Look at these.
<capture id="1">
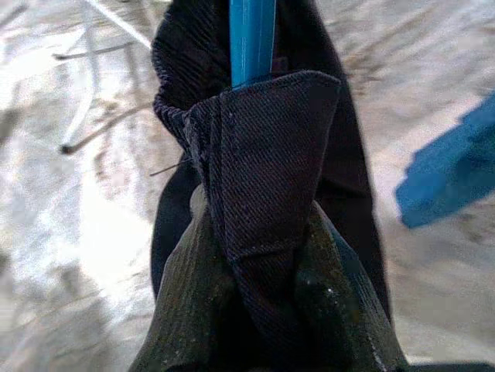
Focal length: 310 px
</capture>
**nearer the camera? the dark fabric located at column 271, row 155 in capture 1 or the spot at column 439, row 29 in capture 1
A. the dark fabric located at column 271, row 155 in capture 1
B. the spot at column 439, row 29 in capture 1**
A

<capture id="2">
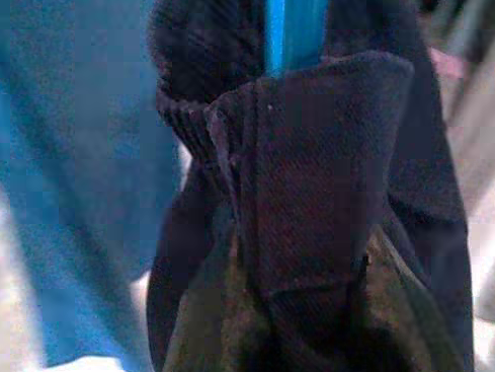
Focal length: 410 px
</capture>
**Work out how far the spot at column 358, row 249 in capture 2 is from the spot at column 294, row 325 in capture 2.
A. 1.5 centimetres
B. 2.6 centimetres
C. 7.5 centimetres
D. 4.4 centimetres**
A

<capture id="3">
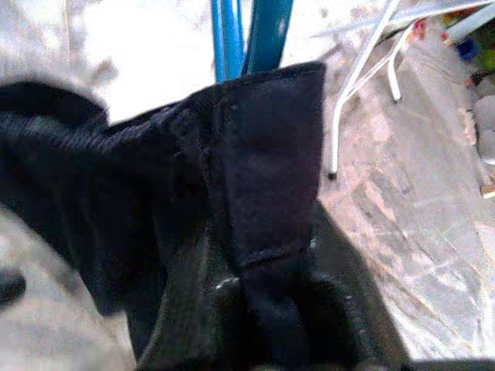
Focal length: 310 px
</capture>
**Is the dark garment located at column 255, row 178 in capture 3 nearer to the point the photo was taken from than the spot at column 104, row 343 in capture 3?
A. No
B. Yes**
B

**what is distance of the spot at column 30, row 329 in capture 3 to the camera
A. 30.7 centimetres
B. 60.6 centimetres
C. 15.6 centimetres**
B

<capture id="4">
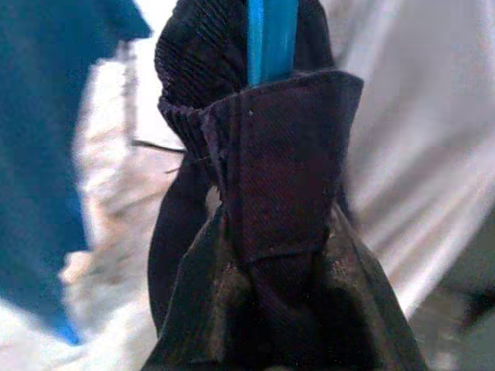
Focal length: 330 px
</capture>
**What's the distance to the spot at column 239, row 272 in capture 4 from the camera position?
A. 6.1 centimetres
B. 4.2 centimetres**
A

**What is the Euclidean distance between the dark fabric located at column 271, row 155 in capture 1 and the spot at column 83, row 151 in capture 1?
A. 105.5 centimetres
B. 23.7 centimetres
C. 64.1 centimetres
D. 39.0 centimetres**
A

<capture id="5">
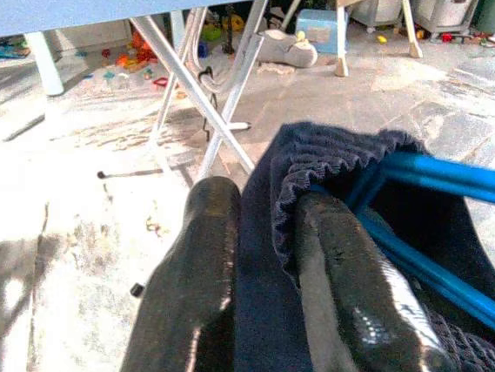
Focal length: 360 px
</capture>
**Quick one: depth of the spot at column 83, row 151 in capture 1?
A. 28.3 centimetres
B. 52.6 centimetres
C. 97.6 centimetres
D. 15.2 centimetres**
C

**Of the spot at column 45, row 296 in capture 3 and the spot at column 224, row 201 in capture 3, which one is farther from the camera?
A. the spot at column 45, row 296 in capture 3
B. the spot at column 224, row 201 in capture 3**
A

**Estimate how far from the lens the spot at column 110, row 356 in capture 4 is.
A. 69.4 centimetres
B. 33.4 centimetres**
A

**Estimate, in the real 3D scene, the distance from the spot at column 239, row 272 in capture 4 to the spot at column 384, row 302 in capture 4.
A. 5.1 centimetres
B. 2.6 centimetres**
B

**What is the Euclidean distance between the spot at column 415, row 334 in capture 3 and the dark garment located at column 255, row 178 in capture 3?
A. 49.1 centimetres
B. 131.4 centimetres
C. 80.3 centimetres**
B

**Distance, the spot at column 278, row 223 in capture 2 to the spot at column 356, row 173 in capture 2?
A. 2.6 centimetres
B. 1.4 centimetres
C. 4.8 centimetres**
B

